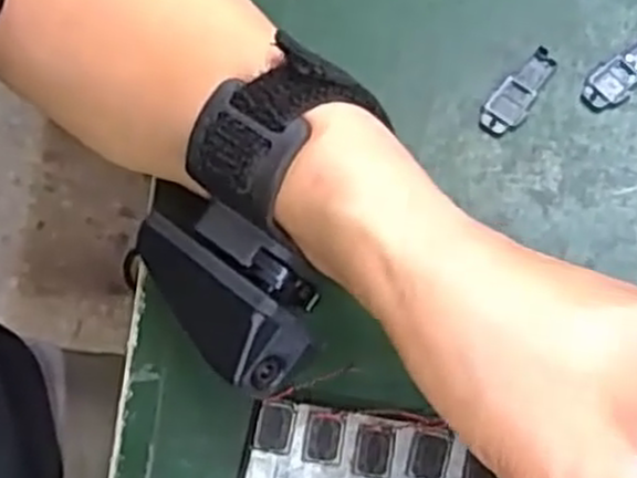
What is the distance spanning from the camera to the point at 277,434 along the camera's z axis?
292 millimetres

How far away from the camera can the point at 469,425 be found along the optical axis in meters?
0.203

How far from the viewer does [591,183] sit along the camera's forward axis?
1.026 feet

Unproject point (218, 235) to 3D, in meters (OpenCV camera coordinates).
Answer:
(-0.030, -0.001, 0.271)

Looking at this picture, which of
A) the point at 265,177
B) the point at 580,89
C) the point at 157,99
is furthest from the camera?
the point at 580,89

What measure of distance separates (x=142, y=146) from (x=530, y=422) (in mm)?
167

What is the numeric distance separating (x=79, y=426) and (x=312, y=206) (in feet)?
0.876

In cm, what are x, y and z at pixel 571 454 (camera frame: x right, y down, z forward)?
(5.8, 5.0, 19.4)

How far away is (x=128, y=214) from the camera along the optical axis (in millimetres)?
1101

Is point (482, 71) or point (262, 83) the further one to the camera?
point (482, 71)

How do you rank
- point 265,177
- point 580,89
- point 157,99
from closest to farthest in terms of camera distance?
point 265,177 → point 157,99 → point 580,89

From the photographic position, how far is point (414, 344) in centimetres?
21.1

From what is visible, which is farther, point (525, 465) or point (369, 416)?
point (369, 416)

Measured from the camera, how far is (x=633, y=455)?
0.196 meters

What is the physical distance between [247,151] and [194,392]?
3.99 inches

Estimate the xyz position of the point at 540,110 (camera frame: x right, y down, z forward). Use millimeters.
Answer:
(85, -50, 324)

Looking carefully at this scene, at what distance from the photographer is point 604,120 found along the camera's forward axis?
12.63 inches

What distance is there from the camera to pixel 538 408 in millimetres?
196

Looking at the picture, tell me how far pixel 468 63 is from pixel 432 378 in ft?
0.534

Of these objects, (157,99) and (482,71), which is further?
(482,71)

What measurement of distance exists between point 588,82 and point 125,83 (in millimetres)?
170

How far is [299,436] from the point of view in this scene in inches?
11.51

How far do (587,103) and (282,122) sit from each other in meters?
0.140
